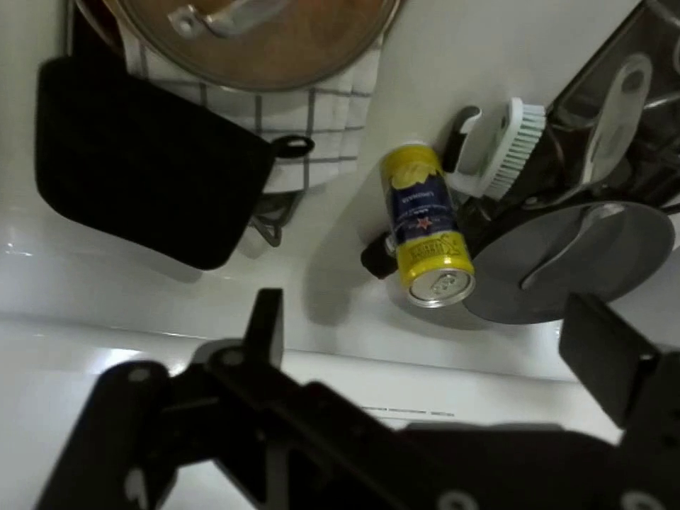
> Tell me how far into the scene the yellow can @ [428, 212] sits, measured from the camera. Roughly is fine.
42 centimeters
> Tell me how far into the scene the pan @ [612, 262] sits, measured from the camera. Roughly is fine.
56 centimeters
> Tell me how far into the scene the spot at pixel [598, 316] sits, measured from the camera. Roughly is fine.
14 centimeters
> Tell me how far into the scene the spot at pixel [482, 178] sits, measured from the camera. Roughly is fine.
49 centimeters
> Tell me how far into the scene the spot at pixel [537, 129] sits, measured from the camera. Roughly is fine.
43 centimeters
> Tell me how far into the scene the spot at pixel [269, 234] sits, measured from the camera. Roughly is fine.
54 centimeters
